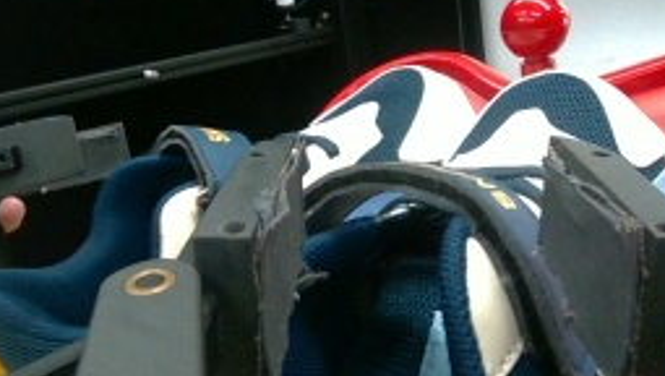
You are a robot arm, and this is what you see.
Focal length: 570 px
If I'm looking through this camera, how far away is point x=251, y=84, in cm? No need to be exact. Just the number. 131
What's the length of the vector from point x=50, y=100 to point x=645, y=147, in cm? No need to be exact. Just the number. 106
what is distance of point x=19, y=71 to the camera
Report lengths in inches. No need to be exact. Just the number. 40
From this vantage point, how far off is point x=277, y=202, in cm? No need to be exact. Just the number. 8
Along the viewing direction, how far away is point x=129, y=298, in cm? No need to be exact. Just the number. 6
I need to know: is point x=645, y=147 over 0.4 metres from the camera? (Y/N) N
